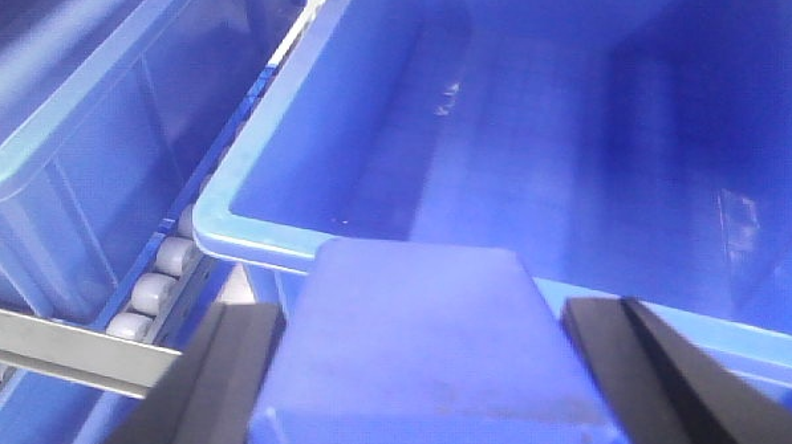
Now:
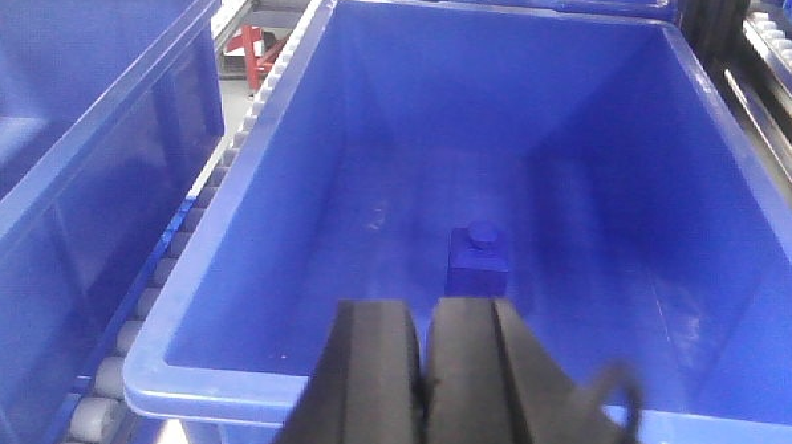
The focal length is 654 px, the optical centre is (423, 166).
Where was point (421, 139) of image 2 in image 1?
[500, 25]
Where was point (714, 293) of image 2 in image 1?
[779, 208]
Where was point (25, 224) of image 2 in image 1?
[115, 75]
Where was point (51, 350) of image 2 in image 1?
[139, 191]
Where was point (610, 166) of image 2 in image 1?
[698, 69]
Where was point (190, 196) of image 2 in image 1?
[271, 64]
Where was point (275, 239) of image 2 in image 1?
[342, 111]
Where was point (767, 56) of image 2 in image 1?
out of view
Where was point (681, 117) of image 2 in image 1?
[780, 21]
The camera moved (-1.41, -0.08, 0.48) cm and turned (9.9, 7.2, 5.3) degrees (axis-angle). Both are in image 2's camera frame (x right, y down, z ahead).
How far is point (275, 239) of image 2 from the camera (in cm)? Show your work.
Match in image 1: (342, 111)
Lens distortion: small
Without the rotation = (342, 111) rotated by (-9.9, -7.2, -5.3) degrees = (257, 236)
Disparity in x = 257 - 275 = -18 px
Pixels from centre = 257 - 423 = -166 px
Depth = (focal length * move right - pixels from centre * move ahead) / disparity = (654 * (-1.41) - (-166) * 0.48) / (-18) = (-922.14 - (-79.68)) / (-18) = -842.46 / (-18) = 46.8 cm
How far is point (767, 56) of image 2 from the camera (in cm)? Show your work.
Match in image 1: out of view, so can't triangulate
Depth ≈ 92.7 cm
